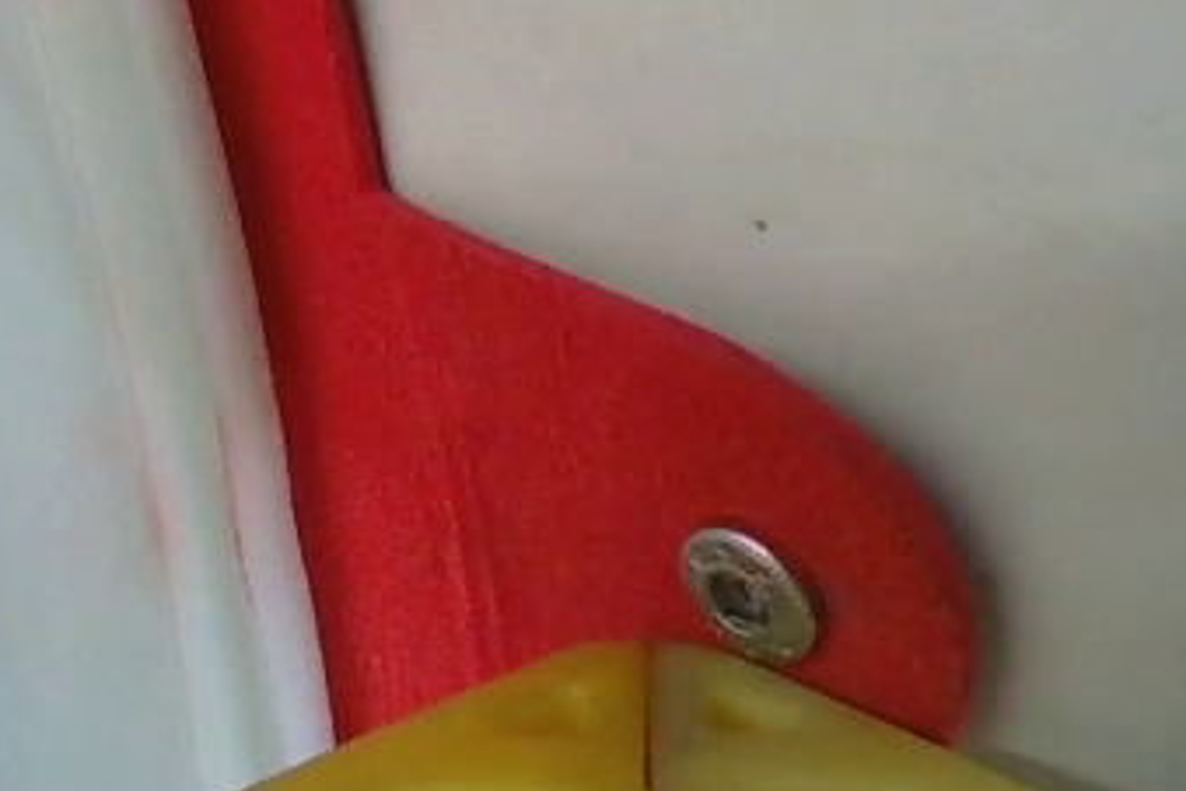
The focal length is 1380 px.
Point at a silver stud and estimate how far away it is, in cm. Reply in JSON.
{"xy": [746, 596], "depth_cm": 8.7}
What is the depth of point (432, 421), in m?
0.10
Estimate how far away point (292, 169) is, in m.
0.10
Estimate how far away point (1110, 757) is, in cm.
7.8
